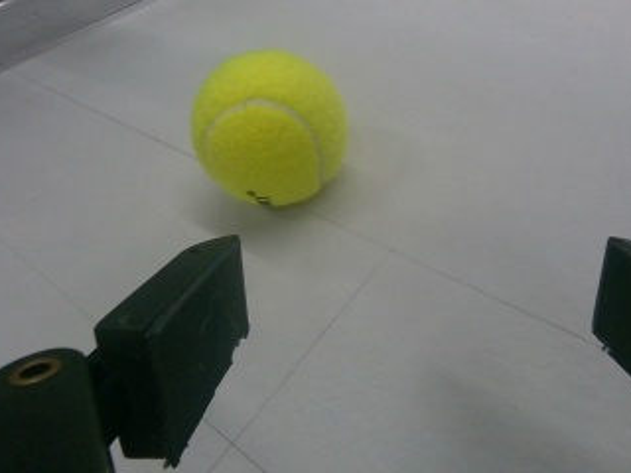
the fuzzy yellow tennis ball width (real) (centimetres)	6.2
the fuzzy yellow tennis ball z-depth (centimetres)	16.1
